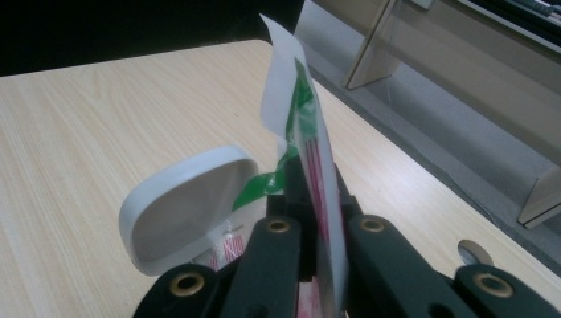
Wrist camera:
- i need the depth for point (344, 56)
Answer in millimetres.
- 1991 millimetres.
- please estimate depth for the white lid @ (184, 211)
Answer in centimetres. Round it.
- 14 centimetres.
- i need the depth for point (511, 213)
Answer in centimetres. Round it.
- 141 centimetres.
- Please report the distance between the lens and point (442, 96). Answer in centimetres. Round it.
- 204 centimetres.
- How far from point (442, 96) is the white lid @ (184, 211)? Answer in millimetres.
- 2303 millimetres.
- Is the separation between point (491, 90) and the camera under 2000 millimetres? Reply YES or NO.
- YES.
